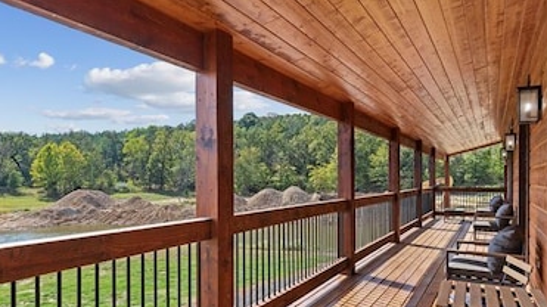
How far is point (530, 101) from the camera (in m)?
3.699
